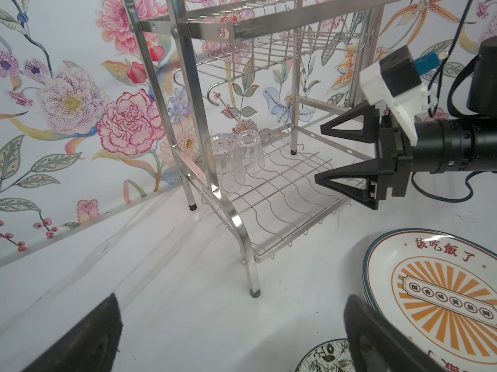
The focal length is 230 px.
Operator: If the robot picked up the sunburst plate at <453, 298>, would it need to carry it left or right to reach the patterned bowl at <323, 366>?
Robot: left
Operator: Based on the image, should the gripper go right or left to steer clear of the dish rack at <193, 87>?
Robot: right
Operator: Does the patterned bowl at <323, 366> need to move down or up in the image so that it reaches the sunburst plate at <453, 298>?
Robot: up
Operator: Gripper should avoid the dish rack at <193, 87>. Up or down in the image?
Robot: down
